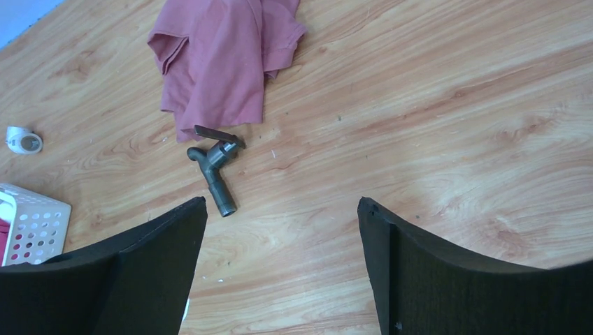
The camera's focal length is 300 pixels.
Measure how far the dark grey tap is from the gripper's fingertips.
About 24.6cm
